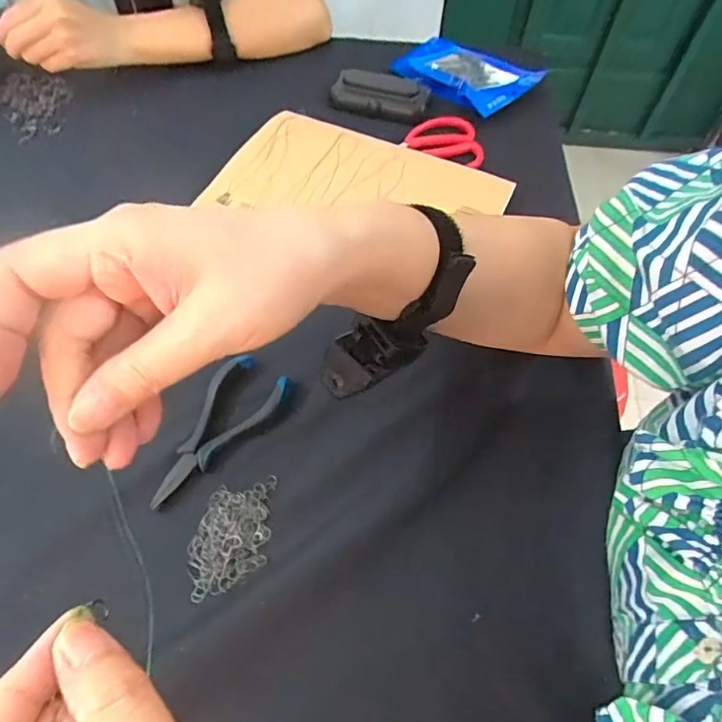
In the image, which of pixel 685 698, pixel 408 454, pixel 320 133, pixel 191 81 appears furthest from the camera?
pixel 191 81

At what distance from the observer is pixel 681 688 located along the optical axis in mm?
206

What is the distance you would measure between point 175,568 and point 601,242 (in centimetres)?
31.8

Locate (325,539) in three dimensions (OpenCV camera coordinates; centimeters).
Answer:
(-2.3, 11.7, 33.1)

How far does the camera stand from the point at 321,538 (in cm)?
33.1

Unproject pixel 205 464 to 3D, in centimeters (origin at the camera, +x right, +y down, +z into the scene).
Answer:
(-10.5, 7.0, 34.3)

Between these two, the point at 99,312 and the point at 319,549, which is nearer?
the point at 99,312

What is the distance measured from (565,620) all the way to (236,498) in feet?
0.703

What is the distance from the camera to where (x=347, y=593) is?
0.314m

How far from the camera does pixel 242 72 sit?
59.0cm

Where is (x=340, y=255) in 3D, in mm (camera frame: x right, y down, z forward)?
(-9, -44, 209)

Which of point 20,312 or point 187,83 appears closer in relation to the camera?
point 20,312

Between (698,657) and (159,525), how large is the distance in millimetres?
292

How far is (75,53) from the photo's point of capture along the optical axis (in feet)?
1.719

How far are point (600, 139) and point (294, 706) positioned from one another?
185.4 cm

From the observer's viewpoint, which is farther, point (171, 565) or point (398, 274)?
point (171, 565)

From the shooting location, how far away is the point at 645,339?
0.914 feet

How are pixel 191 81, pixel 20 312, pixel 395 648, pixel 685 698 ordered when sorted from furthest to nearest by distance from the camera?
pixel 191 81 → pixel 395 648 → pixel 685 698 → pixel 20 312

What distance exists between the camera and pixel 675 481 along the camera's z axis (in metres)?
0.222

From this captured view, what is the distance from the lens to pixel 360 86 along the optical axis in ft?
1.785

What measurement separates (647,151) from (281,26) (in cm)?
157.7

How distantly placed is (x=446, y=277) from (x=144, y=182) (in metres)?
0.593

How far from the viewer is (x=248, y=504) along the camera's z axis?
336mm
